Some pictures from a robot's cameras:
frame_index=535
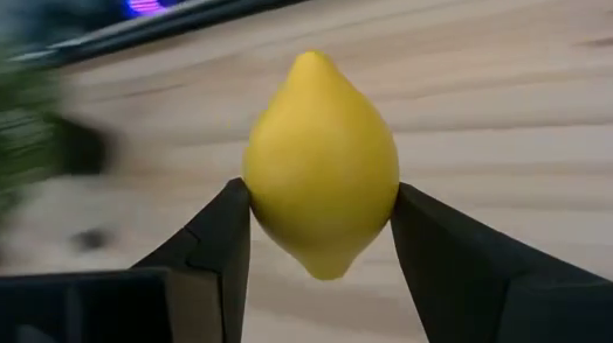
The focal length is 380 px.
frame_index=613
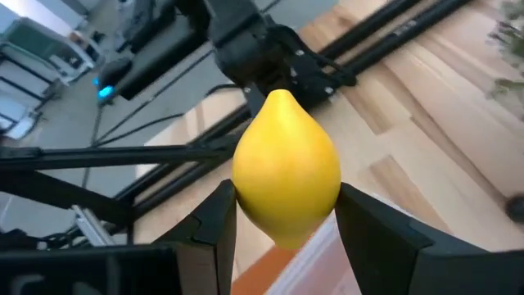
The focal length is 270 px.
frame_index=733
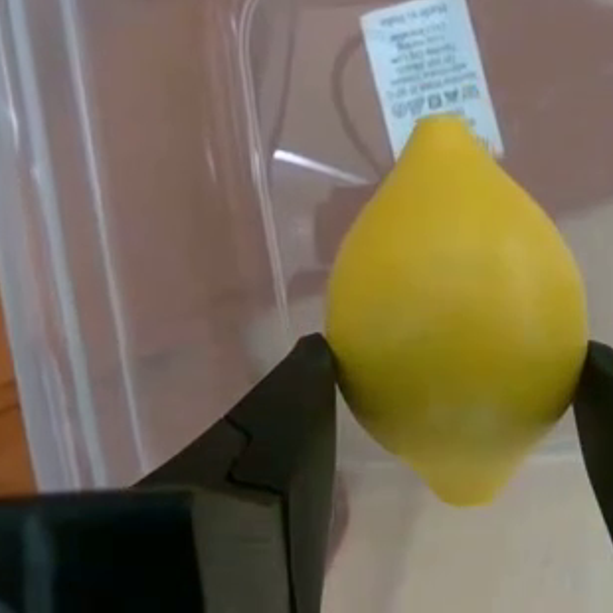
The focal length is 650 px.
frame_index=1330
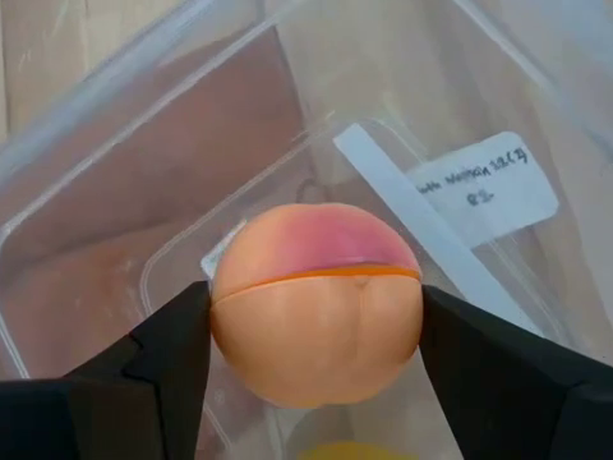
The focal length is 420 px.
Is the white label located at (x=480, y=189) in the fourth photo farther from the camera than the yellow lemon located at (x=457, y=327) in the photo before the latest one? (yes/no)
Yes
